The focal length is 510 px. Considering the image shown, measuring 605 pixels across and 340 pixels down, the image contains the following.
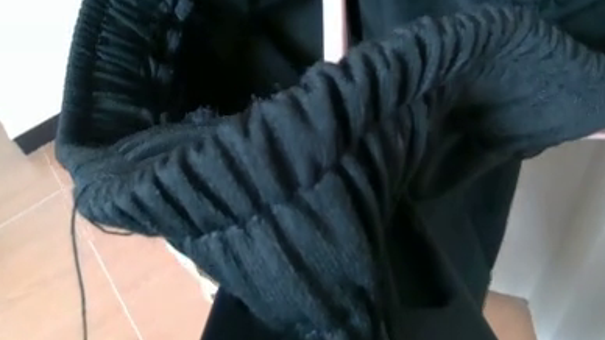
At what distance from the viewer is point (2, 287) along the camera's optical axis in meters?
1.463

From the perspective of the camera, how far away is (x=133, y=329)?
131.9 cm

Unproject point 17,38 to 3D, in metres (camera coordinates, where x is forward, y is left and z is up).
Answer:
(1.648, 0.970, 0.448)

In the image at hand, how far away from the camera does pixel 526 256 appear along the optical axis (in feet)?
3.579

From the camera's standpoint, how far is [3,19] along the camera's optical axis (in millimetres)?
1583

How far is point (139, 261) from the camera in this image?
1458 millimetres

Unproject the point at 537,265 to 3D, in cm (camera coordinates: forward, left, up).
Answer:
(109.0, -50.4, -20.7)

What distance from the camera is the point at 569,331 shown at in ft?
3.704

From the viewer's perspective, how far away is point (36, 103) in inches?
72.76

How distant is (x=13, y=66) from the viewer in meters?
1.707

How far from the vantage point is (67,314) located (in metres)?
1.377

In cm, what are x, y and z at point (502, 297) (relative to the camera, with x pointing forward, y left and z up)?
(120.0, -47.5, -30.3)
